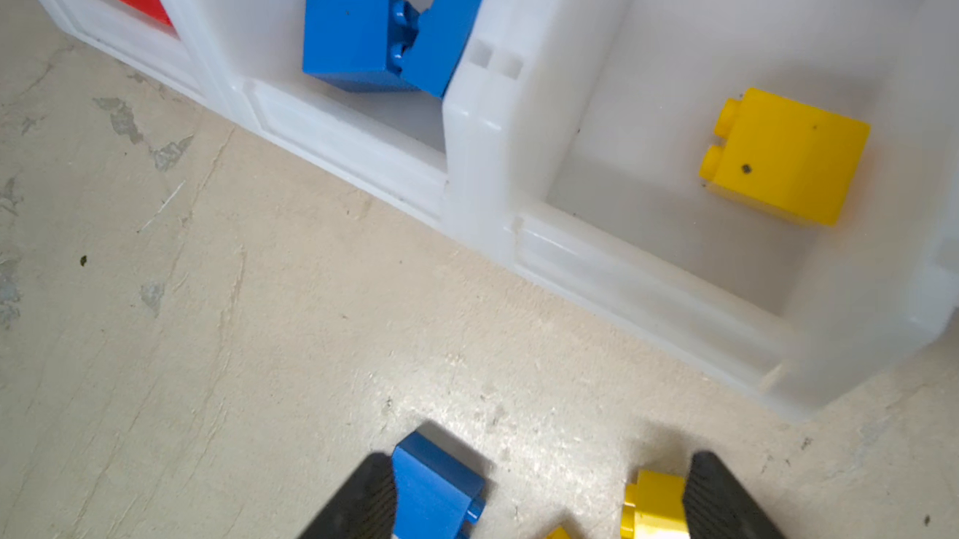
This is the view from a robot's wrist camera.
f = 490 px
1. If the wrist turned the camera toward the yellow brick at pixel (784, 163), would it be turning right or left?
right
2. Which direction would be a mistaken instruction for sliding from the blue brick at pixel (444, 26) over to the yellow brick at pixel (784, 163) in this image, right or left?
left
